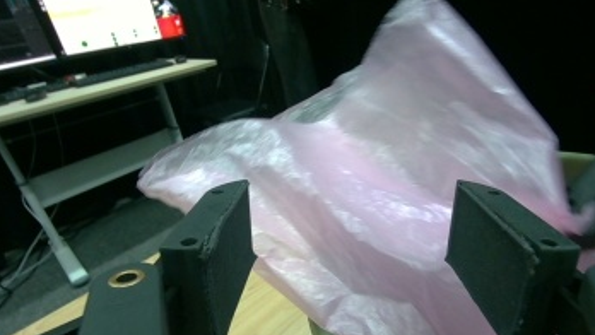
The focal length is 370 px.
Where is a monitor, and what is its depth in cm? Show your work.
Position in the image: (98, 24)
Endpoints: (52, 27), (183, 27)
Size in the image = 183 − 52 = 131 px
True size ≈ 59.6 cm
Depth = focal length × true size ÷ size in the image = 370 × 59.6 ÷ 131 = 168.3 cm
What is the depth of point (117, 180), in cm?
209.6
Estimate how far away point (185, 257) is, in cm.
7.4
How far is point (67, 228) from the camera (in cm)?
192.3
